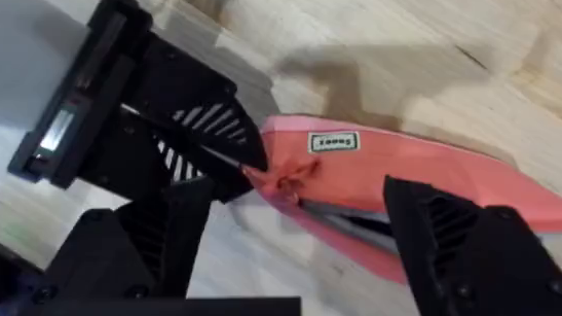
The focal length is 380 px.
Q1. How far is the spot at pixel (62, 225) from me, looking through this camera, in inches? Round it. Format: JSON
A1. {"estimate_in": 14}

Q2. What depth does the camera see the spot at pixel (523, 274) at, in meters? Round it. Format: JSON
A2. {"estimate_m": 0.11}

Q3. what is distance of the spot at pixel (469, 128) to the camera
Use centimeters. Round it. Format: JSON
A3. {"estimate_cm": 30}

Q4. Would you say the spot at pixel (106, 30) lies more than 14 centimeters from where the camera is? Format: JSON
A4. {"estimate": true}

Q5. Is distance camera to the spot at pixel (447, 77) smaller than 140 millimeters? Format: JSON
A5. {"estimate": false}

